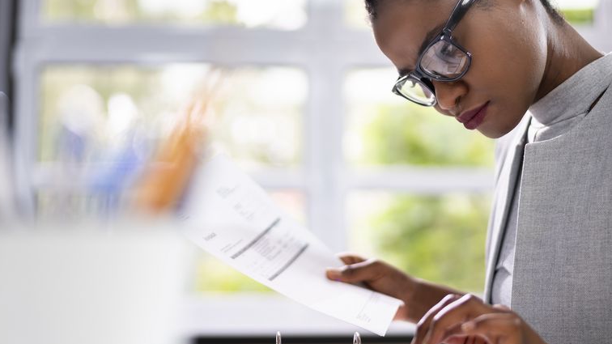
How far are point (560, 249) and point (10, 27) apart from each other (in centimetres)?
234

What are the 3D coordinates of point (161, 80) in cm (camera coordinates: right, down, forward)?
(-51, -32, 279)

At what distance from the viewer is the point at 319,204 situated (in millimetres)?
2709

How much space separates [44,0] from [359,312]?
225 centimetres

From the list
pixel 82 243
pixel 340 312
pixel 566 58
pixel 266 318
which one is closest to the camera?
pixel 82 243

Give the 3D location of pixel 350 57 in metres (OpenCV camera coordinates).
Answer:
(0.16, -0.40, 2.75)

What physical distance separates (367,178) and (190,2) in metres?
0.88

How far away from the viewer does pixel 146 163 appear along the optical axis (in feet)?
1.10

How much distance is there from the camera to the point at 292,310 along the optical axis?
2.70 meters

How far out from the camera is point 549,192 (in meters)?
0.97

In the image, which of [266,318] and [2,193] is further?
[266,318]

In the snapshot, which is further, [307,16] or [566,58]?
[307,16]

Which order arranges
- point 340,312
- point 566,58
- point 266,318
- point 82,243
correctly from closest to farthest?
point 82,243
point 340,312
point 566,58
point 266,318

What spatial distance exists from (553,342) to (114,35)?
2.15 m

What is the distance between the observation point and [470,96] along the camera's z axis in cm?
107

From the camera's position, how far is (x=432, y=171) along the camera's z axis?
2.77 metres

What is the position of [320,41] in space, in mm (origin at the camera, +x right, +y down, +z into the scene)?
(49, -454, 2762)

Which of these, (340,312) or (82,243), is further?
(340,312)

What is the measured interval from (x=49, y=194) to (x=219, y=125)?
77 millimetres

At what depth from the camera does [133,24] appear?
2749mm

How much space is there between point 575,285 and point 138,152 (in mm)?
715

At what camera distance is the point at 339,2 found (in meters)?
2.80

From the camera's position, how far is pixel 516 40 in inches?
40.9
